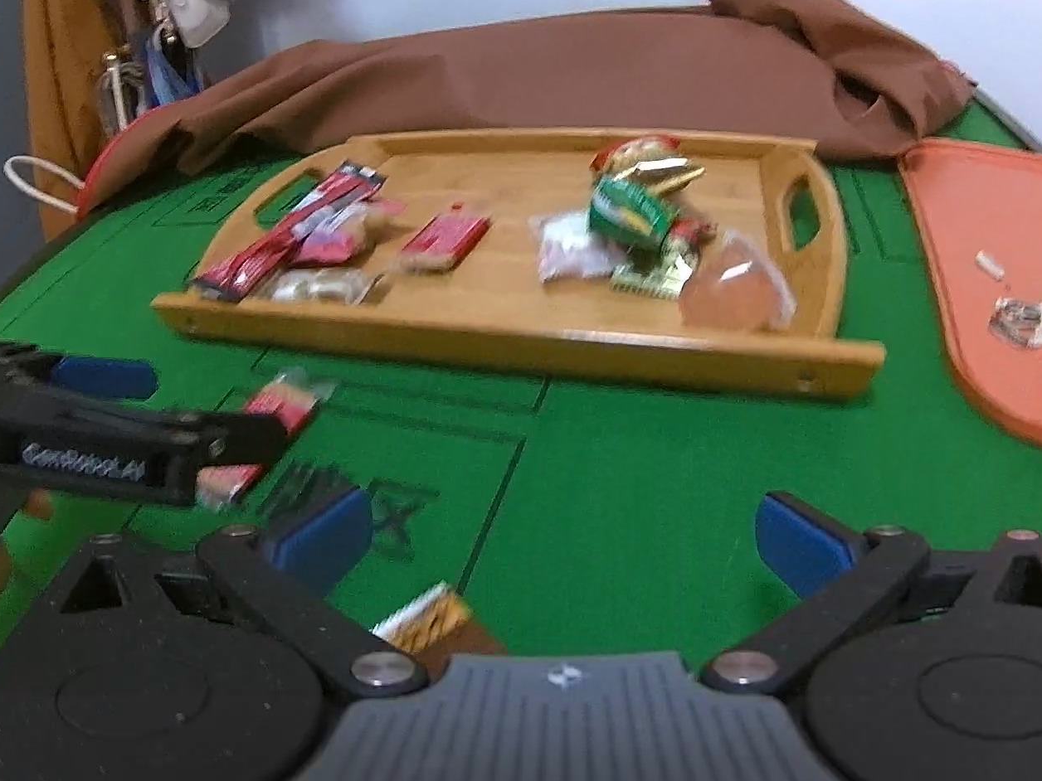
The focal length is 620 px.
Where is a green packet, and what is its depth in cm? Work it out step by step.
Location: (626, 215)
Edges: (592, 197), (668, 231)
Span in pixels = √((668 − 592)² + (231 − 197)²) = 83 px
Actual span ≈ 4.0 cm
Depth = focal length × actual span / span in pixels = 620 × 4.0 / 83 = 29.9 cm
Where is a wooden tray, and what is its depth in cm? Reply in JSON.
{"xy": [802, 361], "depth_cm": 23.0}
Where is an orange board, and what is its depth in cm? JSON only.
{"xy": [1041, 215], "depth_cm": 35.3}
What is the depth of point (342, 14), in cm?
100.6
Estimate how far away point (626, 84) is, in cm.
48.6
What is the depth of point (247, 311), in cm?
28.7
